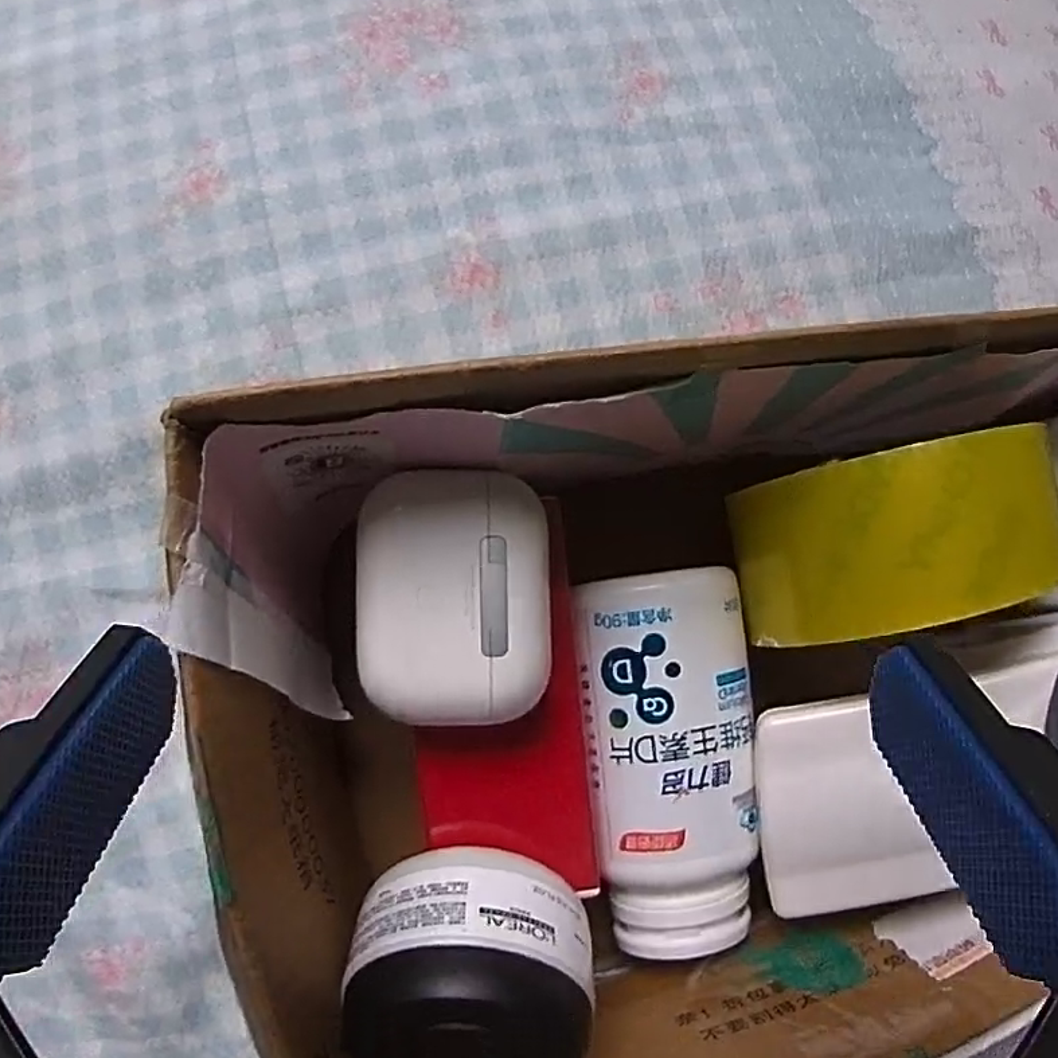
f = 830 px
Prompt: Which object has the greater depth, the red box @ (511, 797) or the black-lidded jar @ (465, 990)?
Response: The red box

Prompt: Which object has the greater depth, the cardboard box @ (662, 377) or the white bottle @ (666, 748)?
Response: The white bottle

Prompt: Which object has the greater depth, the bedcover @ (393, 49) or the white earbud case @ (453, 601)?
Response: The bedcover

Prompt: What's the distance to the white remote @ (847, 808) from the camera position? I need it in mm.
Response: 180mm

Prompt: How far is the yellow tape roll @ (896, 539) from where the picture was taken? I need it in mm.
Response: 180mm

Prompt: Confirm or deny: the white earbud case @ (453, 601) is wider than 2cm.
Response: Yes

